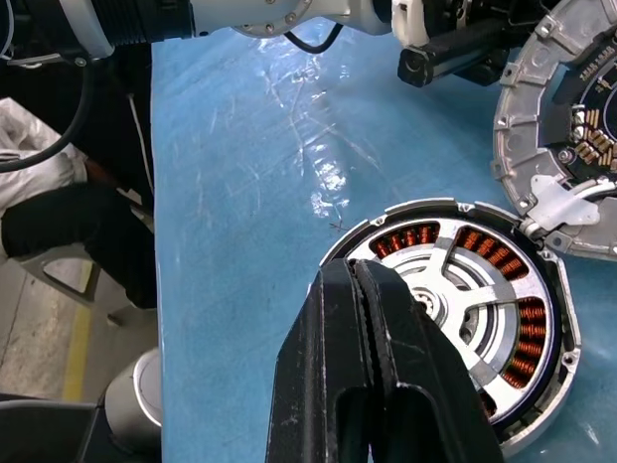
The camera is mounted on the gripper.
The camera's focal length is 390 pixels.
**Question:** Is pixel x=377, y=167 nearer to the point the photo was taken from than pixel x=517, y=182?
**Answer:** No.

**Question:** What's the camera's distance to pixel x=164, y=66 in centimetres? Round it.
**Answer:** 42 cm.

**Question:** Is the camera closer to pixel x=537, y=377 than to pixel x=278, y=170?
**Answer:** Yes.

